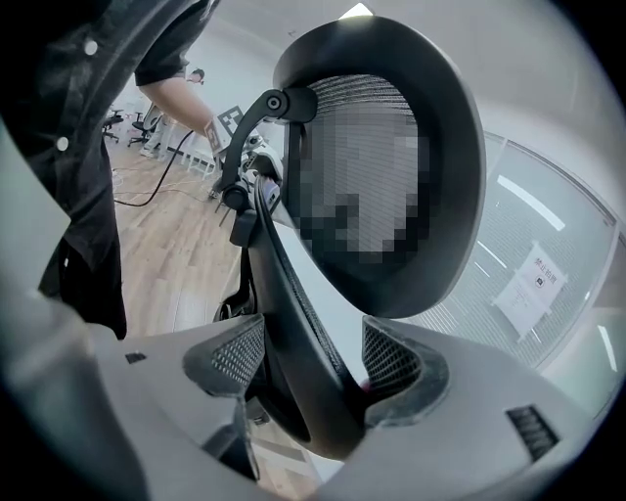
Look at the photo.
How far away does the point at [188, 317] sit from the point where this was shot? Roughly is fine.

Around 0.70 m

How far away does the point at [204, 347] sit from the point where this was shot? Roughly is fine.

Around 0.05 m

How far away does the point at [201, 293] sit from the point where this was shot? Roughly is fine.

Around 0.87 m

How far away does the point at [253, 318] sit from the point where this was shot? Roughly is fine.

Around 0.09 m

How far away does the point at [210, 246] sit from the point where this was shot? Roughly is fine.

Around 1.22 m

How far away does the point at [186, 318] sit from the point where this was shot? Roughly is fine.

Around 0.68 m

